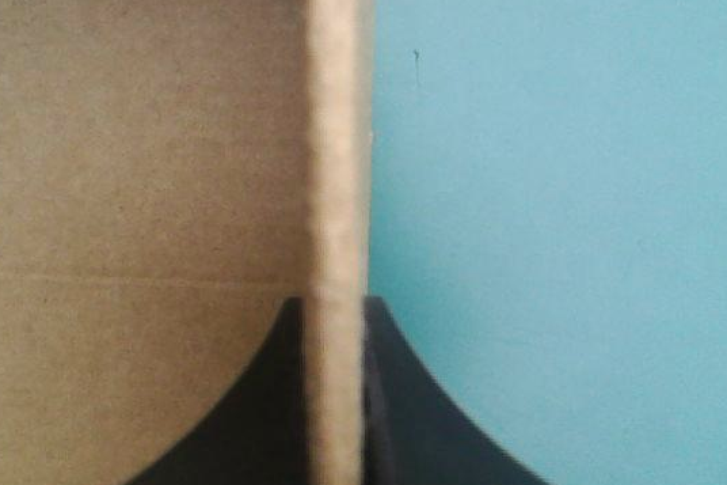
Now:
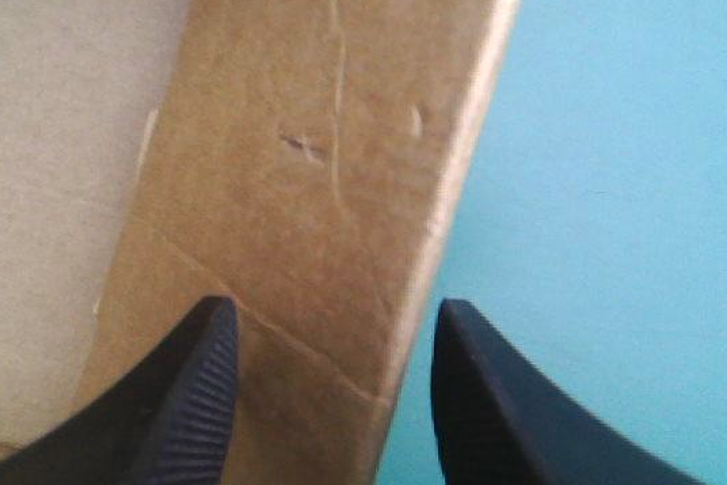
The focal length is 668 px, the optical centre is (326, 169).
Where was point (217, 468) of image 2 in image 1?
on the gripper
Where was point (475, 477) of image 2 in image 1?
on the gripper
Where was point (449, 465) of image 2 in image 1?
on the gripper
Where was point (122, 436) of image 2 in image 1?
on the gripper
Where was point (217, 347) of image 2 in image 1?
on the gripper
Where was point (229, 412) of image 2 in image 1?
on the gripper
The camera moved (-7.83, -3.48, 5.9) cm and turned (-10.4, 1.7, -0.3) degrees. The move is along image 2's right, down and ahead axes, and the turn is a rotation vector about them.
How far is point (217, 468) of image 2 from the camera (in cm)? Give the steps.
Same point in image 1: it moves with the camera, so can't triangulate
Estimated depth ≈ 10.8 cm
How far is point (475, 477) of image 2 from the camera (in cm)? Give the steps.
Same point in image 1: it moves with the camera, so can't triangulate
Estimated depth ≈ 9.4 cm
